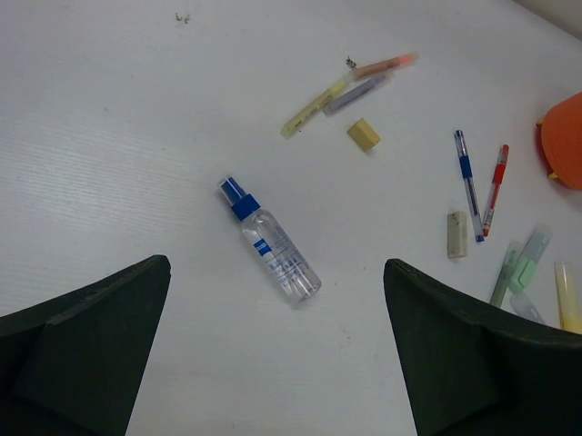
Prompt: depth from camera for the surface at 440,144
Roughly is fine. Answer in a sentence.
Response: The camera's distance to the surface at 440,144 comes out to 46 centimeters.

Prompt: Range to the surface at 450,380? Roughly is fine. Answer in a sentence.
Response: The photo places the surface at 450,380 at a depth of 9 centimeters.

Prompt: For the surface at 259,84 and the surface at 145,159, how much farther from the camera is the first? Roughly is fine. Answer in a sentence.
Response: Along the viewing axis, the surface at 259,84 lies beyond the surface at 145,159 by 6 centimeters.

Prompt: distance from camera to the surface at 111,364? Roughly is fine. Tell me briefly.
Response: The surface at 111,364 is at a depth of 10 centimeters.

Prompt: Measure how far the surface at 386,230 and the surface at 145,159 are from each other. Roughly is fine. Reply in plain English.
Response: Straight-line distance, the surface at 386,230 to the surface at 145,159: 26 centimeters.

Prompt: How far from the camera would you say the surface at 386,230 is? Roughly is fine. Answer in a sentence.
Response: From the viewpoint of this photo, the surface at 386,230 is 39 centimeters away.

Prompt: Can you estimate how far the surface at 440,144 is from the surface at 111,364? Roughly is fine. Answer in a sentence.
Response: The surface at 111,364 and the surface at 440,144 are 45 centimeters apart.

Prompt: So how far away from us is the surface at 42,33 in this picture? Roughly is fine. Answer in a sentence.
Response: The z-distance from the camera to the surface at 42,33 is 30 centimeters.

